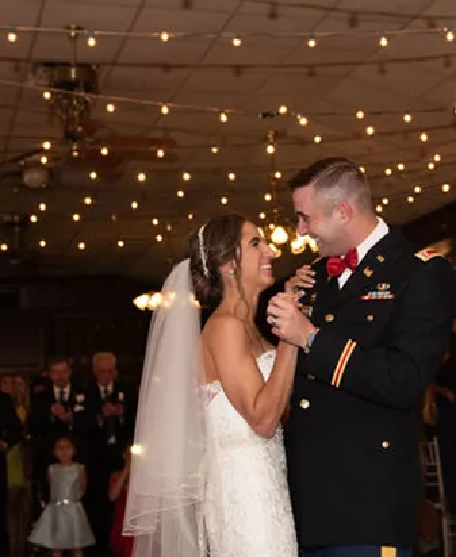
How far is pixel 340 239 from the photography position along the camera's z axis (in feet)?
9.09

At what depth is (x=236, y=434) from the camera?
3060 mm

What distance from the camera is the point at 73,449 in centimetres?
845

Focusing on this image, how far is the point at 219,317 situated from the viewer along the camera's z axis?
307cm

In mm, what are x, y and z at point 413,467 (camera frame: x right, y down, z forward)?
(410, 417, 2723)

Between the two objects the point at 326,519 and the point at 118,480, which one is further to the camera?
the point at 118,480

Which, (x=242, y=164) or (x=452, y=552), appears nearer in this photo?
(x=452, y=552)

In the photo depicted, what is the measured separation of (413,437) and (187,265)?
0.80 meters

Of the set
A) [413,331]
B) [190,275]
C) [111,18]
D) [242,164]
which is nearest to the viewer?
[413,331]

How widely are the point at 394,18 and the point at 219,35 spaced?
1050 millimetres

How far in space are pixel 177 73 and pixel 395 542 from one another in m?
5.88

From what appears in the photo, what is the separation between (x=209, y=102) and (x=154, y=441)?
19.2 ft

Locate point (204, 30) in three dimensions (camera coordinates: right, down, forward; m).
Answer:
(-0.14, -1.47, 7.35)

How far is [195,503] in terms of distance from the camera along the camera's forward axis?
321 cm

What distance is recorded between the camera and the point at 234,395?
2.96m

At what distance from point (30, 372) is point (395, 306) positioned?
1607cm

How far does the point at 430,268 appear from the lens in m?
2.68

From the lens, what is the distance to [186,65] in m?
8.01

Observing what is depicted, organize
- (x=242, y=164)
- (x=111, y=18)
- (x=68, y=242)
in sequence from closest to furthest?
(x=111, y=18), (x=242, y=164), (x=68, y=242)

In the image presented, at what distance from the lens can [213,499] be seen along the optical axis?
3.10 metres

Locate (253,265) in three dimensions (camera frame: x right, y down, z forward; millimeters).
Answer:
(64, -32, 3102)

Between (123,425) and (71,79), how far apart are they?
255cm
